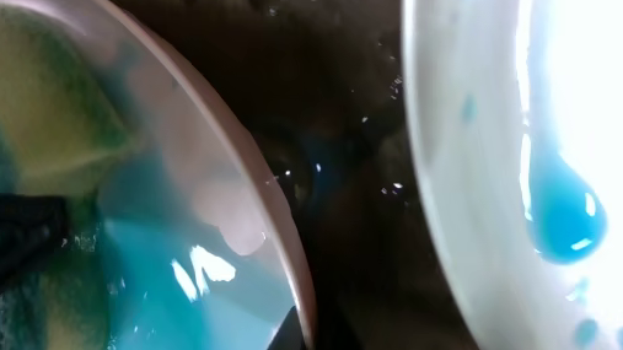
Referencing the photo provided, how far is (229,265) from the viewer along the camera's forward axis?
4.02 inches

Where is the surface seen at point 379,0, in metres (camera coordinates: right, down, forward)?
(0.013, -0.033, 0.076)

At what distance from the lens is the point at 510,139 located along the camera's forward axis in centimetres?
7.1

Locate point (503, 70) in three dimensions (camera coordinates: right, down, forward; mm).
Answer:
(34, -18, 69)

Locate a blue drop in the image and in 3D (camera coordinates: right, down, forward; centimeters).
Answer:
[564, 222], at (4.4, 0.8, 6.8)

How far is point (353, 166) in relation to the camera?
3.40 inches

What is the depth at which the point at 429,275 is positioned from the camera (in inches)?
3.36

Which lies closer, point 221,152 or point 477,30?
point 477,30

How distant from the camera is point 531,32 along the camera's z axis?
65 millimetres

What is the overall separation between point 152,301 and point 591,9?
0.405ft

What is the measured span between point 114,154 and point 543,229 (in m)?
0.102

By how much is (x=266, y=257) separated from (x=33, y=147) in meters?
0.064

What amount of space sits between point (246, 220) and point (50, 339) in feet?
0.227

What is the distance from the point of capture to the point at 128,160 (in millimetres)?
107

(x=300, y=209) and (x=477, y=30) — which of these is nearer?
(x=477, y=30)

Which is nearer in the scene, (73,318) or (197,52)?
(197,52)

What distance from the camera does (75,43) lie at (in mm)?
106

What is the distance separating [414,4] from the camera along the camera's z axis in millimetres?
73
